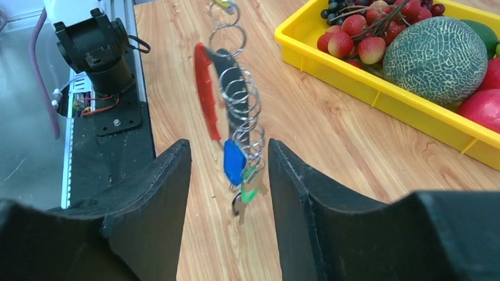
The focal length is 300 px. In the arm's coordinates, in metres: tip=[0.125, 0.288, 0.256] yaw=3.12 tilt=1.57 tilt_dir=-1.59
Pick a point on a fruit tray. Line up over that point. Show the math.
Fruit tray: at (479, 142)
Spot straight below the gripper: (238, 265)
Gap right in the picture ≈ 0.297 m
Gap up in the picture ≈ 0.122 m
Picture right, in the arm's axes = (cos(yaw), sin(yaw)) = (cos(3.12), sin(3.12)) = (-1.000, 0.022)
Picture up, in the arm's axes = (-sin(yaw), cos(yaw)) = (-0.022, -1.000)
Move = gap right × picture right + gap up × picture up = 0.297 × (-1.000, 0.022) + 0.122 × (-0.022, -1.000) = (-0.300, -0.115) m
New position = tip + move = (0.125, 0.288) + (-0.300, -0.115) = (-0.175, 0.173) m
Distance to move = √((-0.300)² + (-0.115)²) = 0.321 m
Lined up before the move (within 0.02 m)? 0.321 ≥ 0.02, so no
